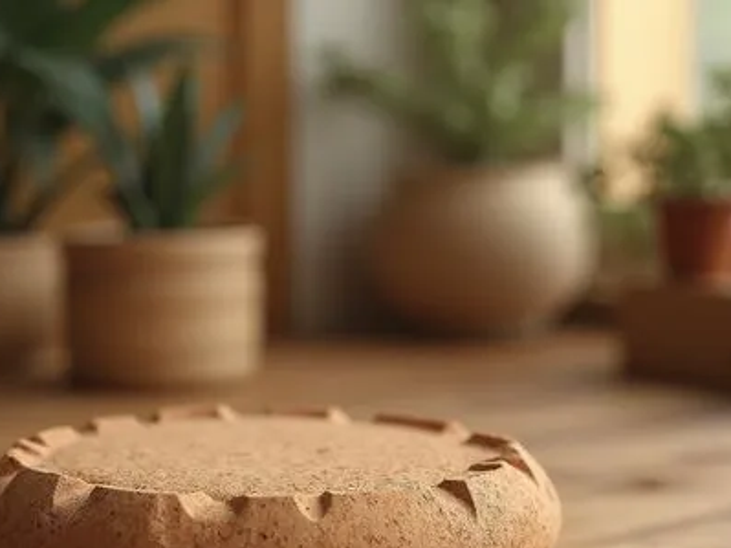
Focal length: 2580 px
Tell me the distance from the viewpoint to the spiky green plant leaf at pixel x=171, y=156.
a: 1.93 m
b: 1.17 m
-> a
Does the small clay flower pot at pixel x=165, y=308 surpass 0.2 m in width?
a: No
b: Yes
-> a
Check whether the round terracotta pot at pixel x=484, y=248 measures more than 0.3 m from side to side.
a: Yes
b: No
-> b
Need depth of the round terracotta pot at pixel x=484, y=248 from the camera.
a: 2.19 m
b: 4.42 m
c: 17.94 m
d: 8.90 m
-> a
